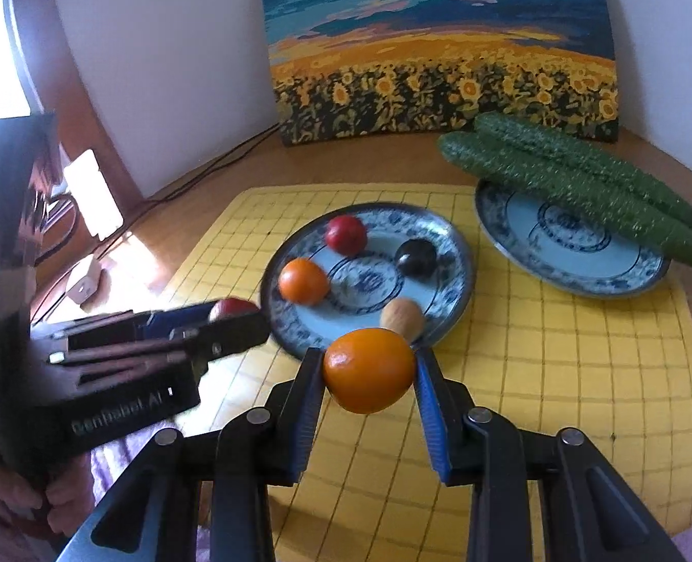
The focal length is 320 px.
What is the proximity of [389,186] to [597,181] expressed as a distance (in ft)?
0.632

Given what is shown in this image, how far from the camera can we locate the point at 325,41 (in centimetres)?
33.7

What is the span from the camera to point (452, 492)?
0.399 feet

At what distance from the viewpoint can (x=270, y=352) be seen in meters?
0.204

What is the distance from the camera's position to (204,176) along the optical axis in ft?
1.514

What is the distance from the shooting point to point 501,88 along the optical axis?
305mm

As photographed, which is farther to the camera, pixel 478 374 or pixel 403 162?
pixel 403 162

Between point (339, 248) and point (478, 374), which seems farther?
point (339, 248)

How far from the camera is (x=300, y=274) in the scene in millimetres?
200

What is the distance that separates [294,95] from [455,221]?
0.313 metres

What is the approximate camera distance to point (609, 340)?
14.2 centimetres

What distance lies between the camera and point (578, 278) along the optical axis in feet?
0.546

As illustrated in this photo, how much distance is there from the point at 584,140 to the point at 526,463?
42.6cm

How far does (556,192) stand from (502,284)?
8.1 cm

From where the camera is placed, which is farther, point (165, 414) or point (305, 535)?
point (305, 535)

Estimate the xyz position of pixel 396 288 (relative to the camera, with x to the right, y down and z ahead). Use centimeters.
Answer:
(3.4, 0.5, 20.8)

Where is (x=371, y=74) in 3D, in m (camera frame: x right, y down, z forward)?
(0.028, -0.272, 0.348)
